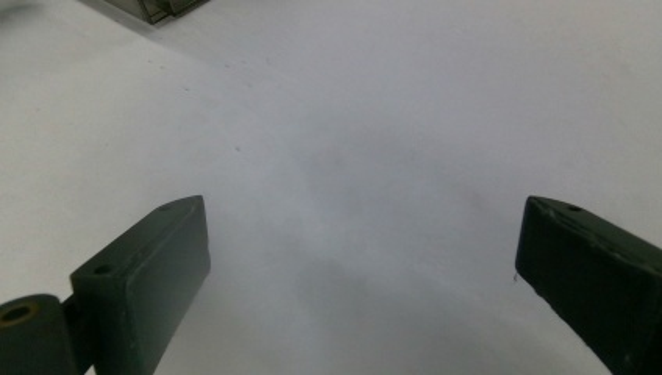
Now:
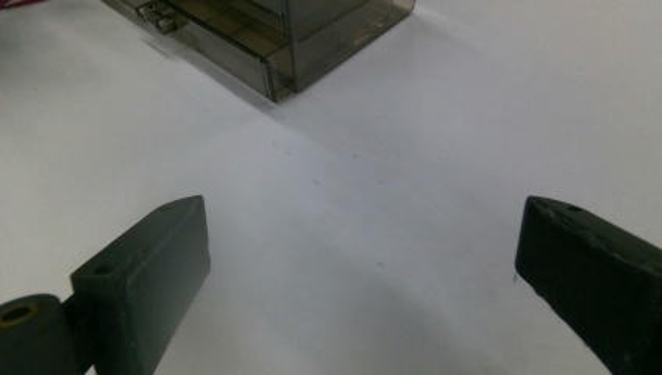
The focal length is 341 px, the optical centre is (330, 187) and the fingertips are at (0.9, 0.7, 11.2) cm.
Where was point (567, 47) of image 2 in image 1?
out of view
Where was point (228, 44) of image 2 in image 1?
out of view
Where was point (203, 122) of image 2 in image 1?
[79, 46]
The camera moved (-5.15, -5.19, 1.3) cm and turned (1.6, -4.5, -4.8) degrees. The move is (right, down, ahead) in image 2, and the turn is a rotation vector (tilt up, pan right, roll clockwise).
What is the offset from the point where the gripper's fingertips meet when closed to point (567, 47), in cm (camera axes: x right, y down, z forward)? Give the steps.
Match in image 1: out of view, so can't triangulate
Depth ~ 24.6 cm
Right of the camera ~ 17.3 cm
Down from the camera ~ -10.2 cm
From the fingertips = (right, down, depth) - fingertips = (17.3, -10.2, 24.6) - (0.9, 0.7, 11.2) = (16.4, -10.9, 13.4) cm
Would closing now pinch that exact spot? no
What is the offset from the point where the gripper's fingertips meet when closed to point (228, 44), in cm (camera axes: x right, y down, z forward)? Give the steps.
Match in image 1: out of view, so can't triangulate
Depth ~ 20.0 cm
Right of the camera = (x - centre x) * depth / focal length = (228 - 330) * 20.0 / 341 = -6.0 cm
Down from the camera = (y - centre y) * depth / focal length = (44 - 187) * 20.0 / 341 = -8.4 cm
From the fingertips = (right, down, depth) - fingertips = (-6.0, -8.4, 20.0) - (0.9, 0.7, 11.2) = (-6.9, -9.1, 8.8) cm
Would closing now pinch that exact spot? no
